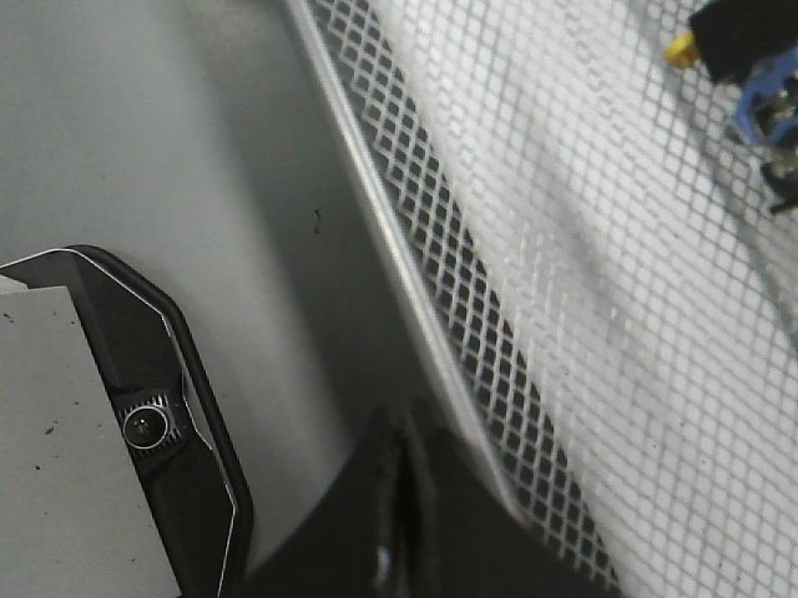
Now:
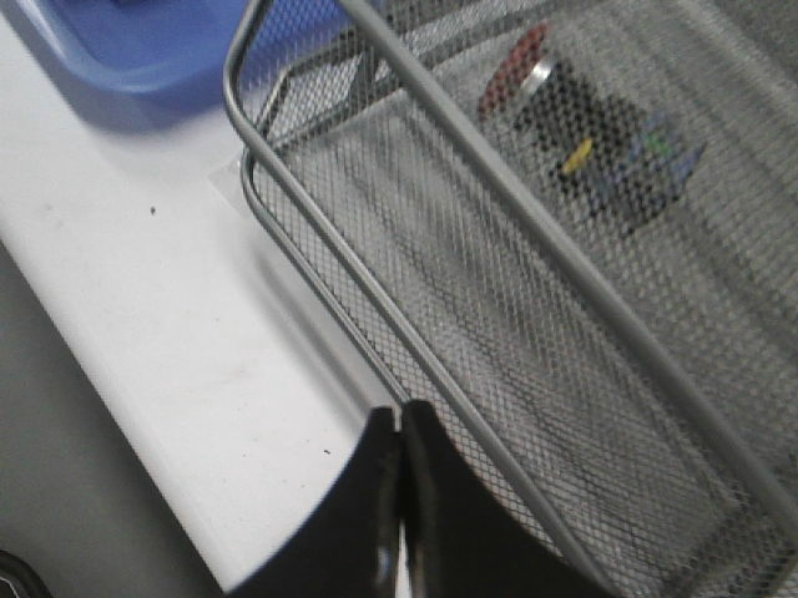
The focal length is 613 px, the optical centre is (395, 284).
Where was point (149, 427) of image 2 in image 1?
[479, 156]
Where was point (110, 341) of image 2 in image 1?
[449, 47]
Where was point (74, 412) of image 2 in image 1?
[231, 186]
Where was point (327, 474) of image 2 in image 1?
[661, 261]
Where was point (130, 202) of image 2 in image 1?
out of view
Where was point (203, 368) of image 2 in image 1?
[545, 105]
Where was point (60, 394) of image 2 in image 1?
[221, 165]
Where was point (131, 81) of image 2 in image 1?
out of view
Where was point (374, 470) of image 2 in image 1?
on the gripper
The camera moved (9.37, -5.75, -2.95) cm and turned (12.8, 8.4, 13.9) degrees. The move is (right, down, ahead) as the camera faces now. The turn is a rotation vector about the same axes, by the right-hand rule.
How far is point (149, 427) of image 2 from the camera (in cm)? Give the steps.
In image 1: (479, 156)
Lens distortion: small
Corrected for the turn = (479, 156) rotated by (-12.8, -8.4, -13.9) degrees = (372, 289)
Shift in x = 372 - 149 = 223 px
Pixels from centre = 372 - 395 = -23 px
Depth = (focal length * move right - pixels from centre * move ahead) / shift = (613 * 9.37 - (-23) * (-2.95)) / 223 = (5743.81 - 67.85) / 223 = 5675.96 / 223 = 25.5 cm
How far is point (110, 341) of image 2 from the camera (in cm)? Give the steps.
In image 1: (449, 47)
Lens distortion: small
Corrected for the turn = (449, 47) rotated by (-12.8, -8.4, -13.9) degrees = (320, 198)
Shift in x = 320 - 110 = 210 px
Pixels from centre = 320 - 395 = -75 px
Depth = (focal length * move right - pixels from centre * move ahead) / shift = (613 * 9.37 - (-75) * (-2.95)) / 210 = (5743.81 - 221.25) / 210 = 5522.56 / 210 = 26.3 cm
